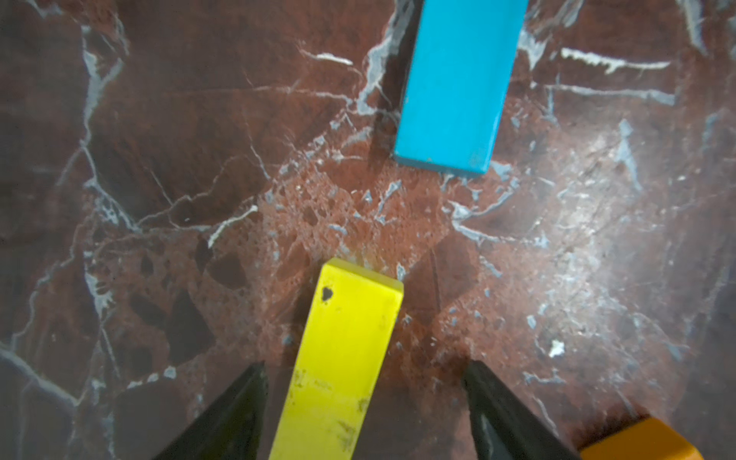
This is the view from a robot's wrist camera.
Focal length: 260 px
Input: Check the distance from my fingertips to the blue block @ <458, 80>. Answer in centimetres.
Output: 10
Input: How far left/right must the TCP travel to sit in line with the yellow block @ <338, 358>, in centimetres? Use signs: + is right.
Output: -1
Input: In the camera on the hand, the yellow block @ <338, 358> is how much up or down from the gripper center line, in centimetres? Positive means up.
Output: 1
